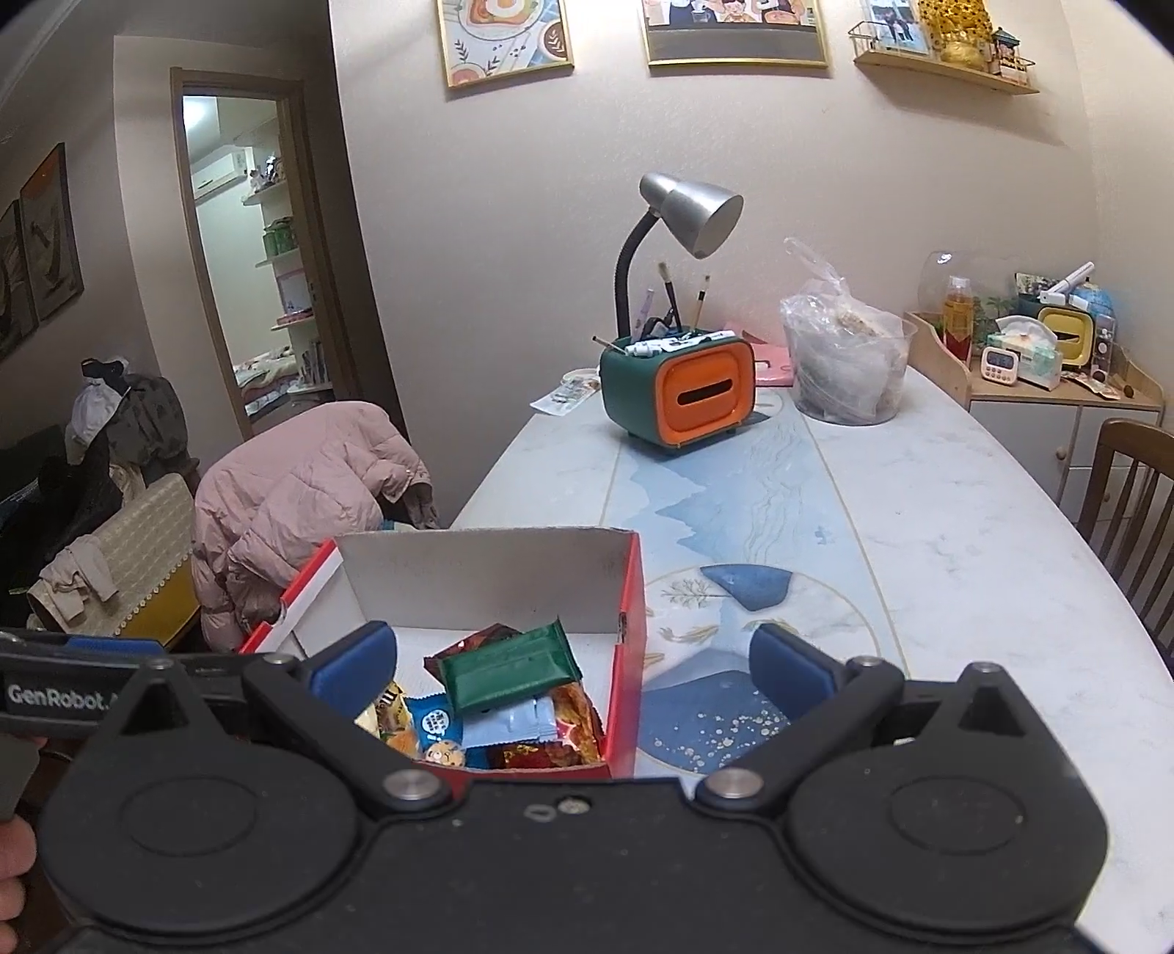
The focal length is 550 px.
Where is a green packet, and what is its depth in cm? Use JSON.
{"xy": [507, 665], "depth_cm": 32.4}
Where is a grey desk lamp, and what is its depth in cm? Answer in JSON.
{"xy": [690, 210], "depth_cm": 77.3}
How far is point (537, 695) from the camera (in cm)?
31.5
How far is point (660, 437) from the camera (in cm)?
71.1
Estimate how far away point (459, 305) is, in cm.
121.2
